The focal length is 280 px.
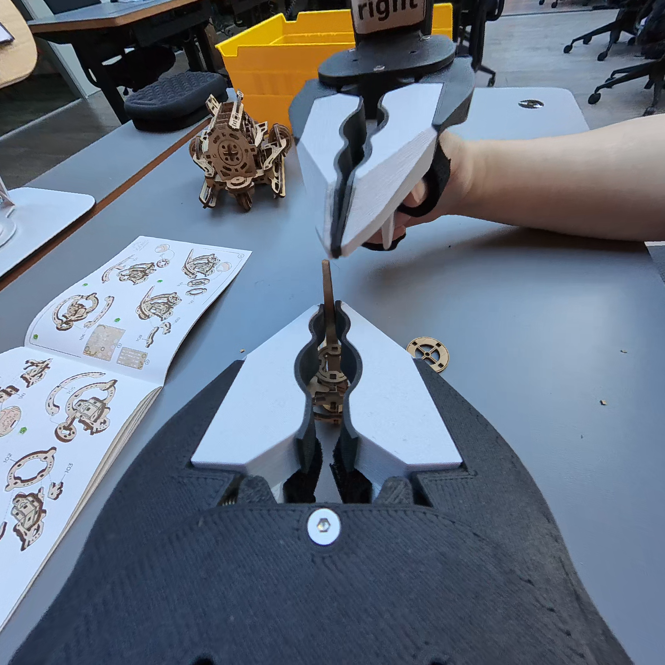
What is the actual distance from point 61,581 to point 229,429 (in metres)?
0.167

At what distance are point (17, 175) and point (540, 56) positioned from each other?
191.76 inches

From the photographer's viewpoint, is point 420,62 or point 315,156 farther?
point 420,62

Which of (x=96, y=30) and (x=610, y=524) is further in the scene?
(x=96, y=30)

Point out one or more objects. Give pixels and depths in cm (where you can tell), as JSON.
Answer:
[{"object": "grey table", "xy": [522, 324], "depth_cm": 21.1}, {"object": "open white instruction booklet", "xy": [108, 342], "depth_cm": 21.9}, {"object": "small round spoked wooden disc", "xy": [427, 354]}, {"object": "yellow plastic bin", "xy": [287, 61], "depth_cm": 35.4}, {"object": "partly built wooden model", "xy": [237, 154], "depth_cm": 29.1}]

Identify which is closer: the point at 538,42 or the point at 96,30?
the point at 96,30

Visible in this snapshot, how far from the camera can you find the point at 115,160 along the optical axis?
0.432m

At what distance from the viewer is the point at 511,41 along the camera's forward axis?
319.5 cm

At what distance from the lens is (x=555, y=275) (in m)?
0.235

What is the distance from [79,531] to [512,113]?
66.0 centimetres

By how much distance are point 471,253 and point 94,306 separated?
13.31 inches

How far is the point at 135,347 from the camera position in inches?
8.42

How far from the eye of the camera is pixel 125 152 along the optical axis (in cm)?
44.8

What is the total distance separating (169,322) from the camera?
0.733ft

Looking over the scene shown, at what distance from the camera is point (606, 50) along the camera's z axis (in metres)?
2.537

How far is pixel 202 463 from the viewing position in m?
0.065

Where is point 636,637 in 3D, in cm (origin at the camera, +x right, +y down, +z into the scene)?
(12.9, 12.9, 11.8)

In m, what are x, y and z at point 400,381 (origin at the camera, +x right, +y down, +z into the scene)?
(0.021, 0.015, 0.087)
